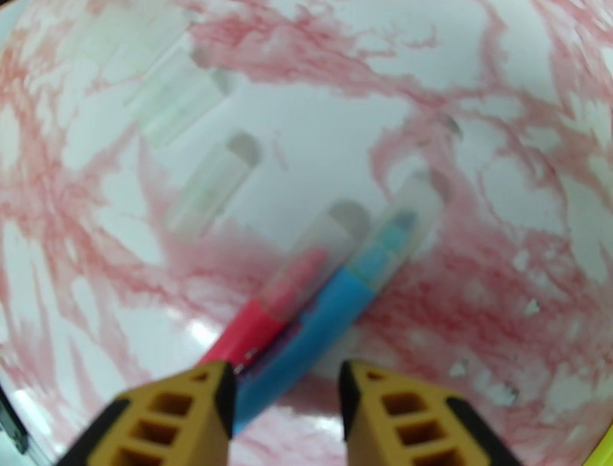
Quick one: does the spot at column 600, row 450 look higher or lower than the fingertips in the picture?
Lower.
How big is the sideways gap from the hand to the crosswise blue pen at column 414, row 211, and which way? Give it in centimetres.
3.9 cm to the right.
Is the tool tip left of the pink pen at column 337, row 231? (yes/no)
Yes.
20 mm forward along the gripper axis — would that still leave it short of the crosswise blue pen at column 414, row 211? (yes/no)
Yes.
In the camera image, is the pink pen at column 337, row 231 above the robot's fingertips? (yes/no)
Yes.
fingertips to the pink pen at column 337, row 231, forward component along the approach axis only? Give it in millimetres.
36 mm.
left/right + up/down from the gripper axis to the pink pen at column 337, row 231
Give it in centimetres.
1.4 cm to the right, then 3.2 cm up.
